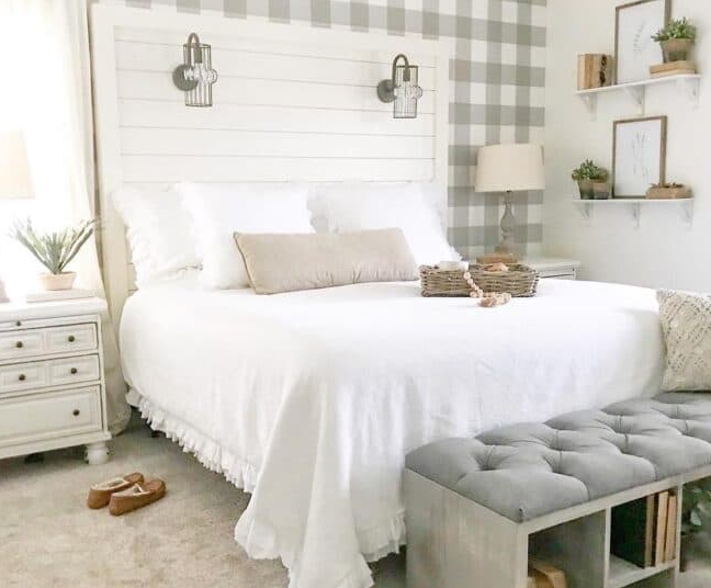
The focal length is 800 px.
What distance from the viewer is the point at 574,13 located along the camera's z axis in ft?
15.6

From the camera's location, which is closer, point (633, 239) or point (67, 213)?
point (67, 213)

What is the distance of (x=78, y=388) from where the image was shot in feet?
10.3

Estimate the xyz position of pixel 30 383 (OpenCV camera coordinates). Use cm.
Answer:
(-123, 34, 303)

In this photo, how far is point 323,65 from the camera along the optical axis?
162 inches

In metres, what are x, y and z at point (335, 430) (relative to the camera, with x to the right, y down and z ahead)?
(-0.05, 0.33, 1.96)

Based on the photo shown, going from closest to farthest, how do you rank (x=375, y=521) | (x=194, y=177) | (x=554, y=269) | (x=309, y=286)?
1. (x=375, y=521)
2. (x=309, y=286)
3. (x=194, y=177)
4. (x=554, y=269)

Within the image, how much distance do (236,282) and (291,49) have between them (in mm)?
1435

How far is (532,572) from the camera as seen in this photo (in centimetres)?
193

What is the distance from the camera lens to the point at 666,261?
14.1 feet

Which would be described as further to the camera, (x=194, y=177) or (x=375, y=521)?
(x=194, y=177)

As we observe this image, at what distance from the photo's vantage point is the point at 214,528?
258cm

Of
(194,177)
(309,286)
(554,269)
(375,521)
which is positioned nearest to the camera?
(375,521)

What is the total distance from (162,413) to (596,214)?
9.34 feet

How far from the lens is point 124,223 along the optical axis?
11.8 ft

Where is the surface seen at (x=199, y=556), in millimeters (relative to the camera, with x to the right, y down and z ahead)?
(-467, 784, 2380)

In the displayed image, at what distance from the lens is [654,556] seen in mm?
2058

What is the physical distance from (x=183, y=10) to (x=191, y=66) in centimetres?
32

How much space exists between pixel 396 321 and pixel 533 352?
1.32 ft

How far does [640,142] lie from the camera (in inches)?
172

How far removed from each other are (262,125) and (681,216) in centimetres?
221

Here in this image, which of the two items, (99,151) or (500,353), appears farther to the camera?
(99,151)

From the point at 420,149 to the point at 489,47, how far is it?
839 millimetres
